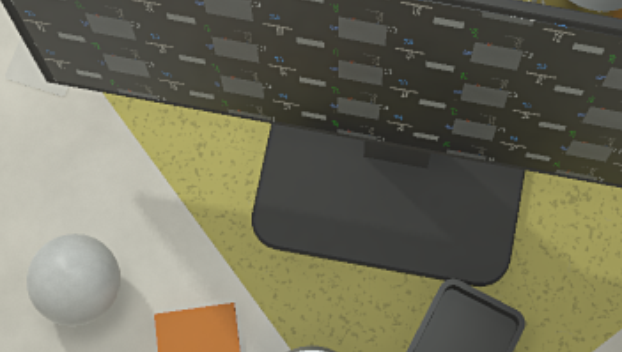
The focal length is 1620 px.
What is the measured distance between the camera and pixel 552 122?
3.756 feet

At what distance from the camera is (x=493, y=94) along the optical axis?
1108mm

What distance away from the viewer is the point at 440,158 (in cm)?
137.6

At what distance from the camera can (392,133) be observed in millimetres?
1252

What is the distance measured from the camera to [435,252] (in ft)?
4.45

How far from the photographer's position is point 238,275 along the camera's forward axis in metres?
1.36

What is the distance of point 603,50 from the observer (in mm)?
980

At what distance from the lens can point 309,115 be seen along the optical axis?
1.25 meters

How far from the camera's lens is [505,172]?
137.2 cm
